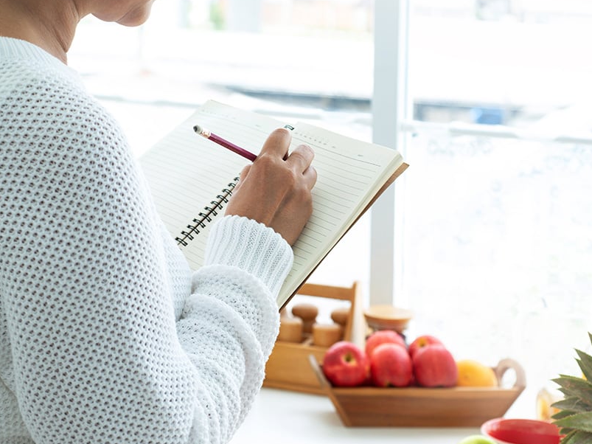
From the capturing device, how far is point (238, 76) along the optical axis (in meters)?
1.93

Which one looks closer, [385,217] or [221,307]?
[221,307]

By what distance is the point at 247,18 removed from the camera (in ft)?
6.19

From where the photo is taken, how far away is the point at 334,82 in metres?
1.86

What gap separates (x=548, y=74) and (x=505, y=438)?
0.68m

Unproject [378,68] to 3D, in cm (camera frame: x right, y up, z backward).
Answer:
(16, 30, -178)

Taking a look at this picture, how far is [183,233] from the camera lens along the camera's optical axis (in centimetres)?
95

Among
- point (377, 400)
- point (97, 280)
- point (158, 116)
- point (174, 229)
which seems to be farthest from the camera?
point (158, 116)

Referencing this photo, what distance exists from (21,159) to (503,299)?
1360mm

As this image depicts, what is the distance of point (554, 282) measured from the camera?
1.75 metres

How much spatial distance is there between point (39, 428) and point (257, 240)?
0.23 metres

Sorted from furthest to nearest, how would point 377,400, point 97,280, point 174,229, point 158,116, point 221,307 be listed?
point 158,116
point 377,400
point 174,229
point 221,307
point 97,280

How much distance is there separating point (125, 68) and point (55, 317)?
153 centimetres

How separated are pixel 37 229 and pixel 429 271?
4.40ft

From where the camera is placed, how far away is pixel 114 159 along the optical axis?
0.59 metres

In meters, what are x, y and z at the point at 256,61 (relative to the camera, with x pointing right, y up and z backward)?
(-0.08, 0.33, -1.90)

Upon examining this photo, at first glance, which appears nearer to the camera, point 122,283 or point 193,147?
point 122,283

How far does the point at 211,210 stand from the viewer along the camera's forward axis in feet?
3.11

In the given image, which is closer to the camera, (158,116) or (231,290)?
(231,290)

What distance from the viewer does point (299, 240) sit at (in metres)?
0.83

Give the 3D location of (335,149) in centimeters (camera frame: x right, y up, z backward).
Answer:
(4, 7, -93)

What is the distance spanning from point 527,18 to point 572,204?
36cm

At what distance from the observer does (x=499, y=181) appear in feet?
5.81
